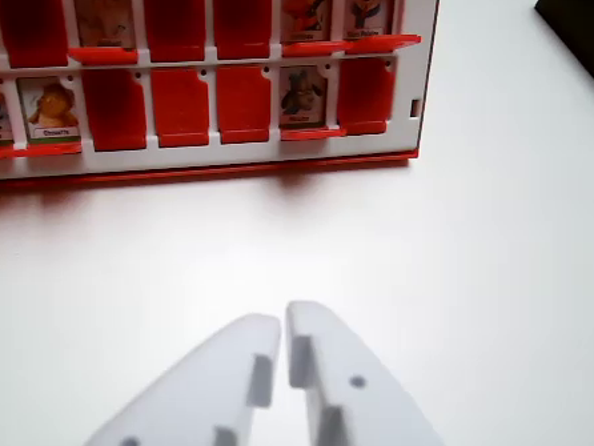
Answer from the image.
The camera sees the red board located at 181,104 at a depth of 23 cm.
